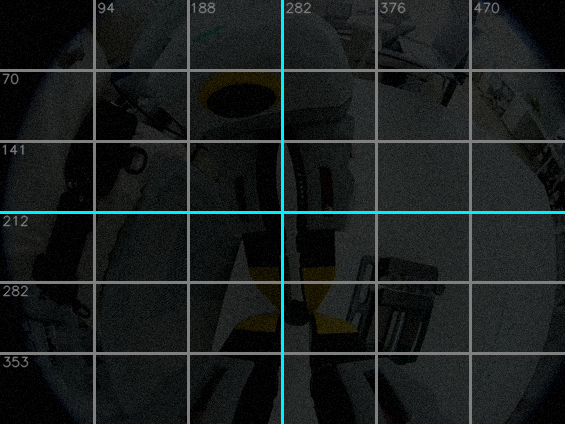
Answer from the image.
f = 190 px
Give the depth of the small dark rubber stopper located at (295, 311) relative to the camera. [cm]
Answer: roughly 11.9 centimetres
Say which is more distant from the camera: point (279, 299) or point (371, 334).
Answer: point (371, 334)
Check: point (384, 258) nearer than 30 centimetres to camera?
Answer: yes
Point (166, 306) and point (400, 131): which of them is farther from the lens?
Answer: point (400, 131)
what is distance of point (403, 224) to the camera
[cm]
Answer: roughly 26.3 centimetres
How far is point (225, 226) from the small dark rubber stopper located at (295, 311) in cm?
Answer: roughly 21.8 centimetres
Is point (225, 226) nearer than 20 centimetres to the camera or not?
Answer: no
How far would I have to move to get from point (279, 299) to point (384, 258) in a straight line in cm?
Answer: roughly 17.6 centimetres
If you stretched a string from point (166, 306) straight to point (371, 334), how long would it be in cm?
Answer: roughly 31.9 centimetres
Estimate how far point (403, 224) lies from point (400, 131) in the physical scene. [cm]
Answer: roughly 22.0 centimetres
